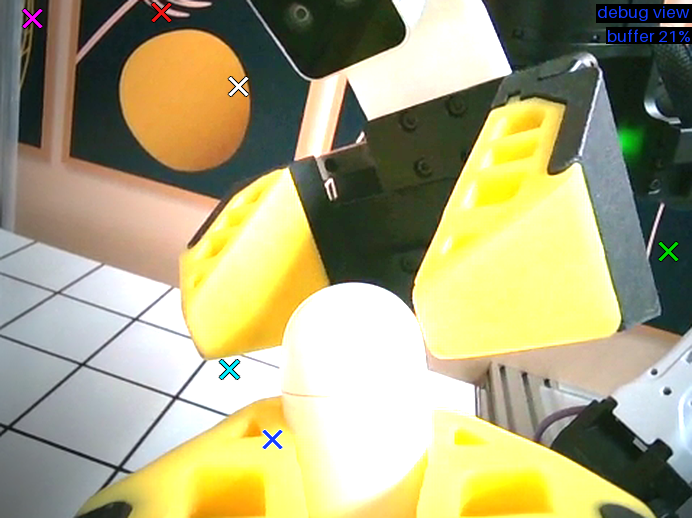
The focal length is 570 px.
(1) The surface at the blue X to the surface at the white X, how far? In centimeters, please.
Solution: That's roughly 67.9 cm.
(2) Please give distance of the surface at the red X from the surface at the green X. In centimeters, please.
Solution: The distance is about 66.6 cm.
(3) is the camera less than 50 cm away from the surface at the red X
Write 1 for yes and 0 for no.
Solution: 0
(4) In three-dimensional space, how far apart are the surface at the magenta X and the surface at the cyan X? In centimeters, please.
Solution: approx 51.6 cm
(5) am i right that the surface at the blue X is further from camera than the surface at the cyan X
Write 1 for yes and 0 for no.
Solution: 0
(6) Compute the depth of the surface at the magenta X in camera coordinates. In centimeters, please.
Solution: Approximately 70.9 cm.
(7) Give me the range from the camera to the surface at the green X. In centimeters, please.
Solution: I'd say 65.8 cm.
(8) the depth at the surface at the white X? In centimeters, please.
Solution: The camera is 70.1 cm from the surface at the white X.
